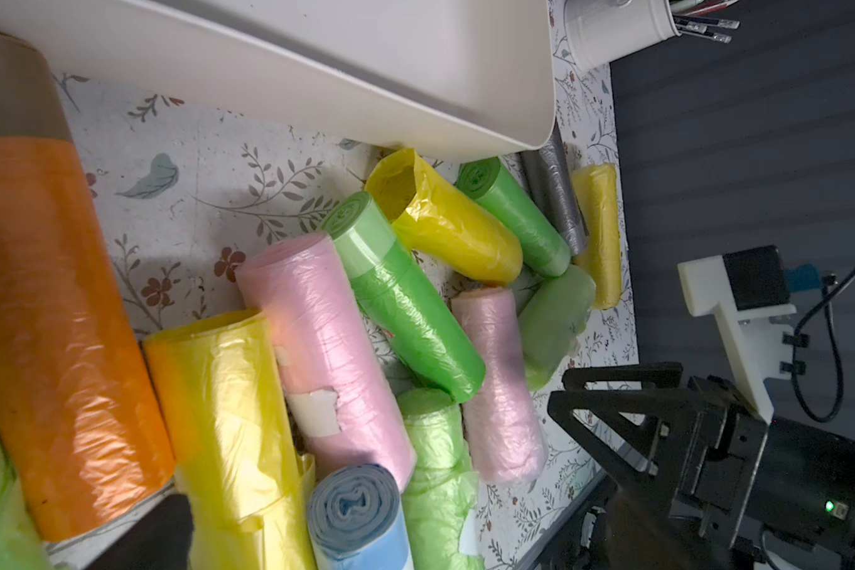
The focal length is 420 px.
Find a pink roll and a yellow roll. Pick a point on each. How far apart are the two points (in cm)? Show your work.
Pink roll: pixel (504, 433), depth ≈ 30.5 cm
Yellow roll: pixel (445, 226), depth ≈ 26.8 cm
Gap across the image ≈ 14.4 cm
Depth gap = 30.5 - 26.8 = 3.7 cm
Distance = √(gap across the image² + depth gap²) = √(14.4² + 3.7²) = 14.9 cm
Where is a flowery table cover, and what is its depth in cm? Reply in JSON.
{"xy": [206, 182], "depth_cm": 20.7}
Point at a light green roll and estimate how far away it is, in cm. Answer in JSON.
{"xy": [441, 493], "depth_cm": 24.4}
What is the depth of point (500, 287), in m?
0.333
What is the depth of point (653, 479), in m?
0.220
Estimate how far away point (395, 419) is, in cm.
22.2
